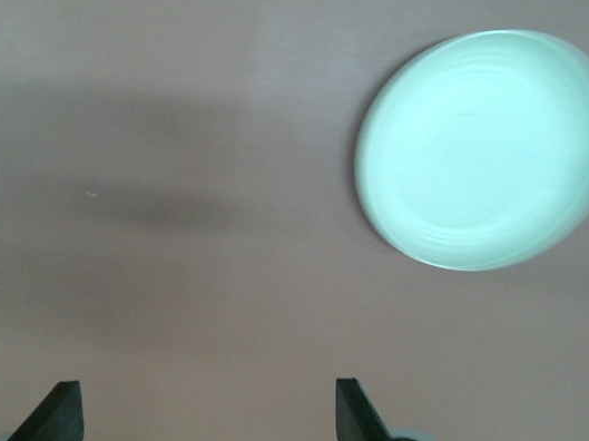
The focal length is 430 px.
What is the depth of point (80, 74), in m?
0.429
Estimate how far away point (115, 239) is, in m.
0.478
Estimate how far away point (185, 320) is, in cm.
50.1
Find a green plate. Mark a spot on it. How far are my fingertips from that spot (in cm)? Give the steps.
Where the fingertips would meet: at (209, 388), depth ≈ 16.4 cm
Green plate: at (473, 162), depth ≈ 42.5 cm
Ahead = object depth - fingertip depth = 42.5 - 16.4 = 26.1 cm
Right of the fingertips ≈ 24.5 cm
Down from the fingertips ≈ -12.8 cm
Straight-line distance = sqrt(ahead^2 + right^2 + down^2) = sqrt(26.1^2 + 24.5^2 + (-12.8)^2) = 38.0 cm
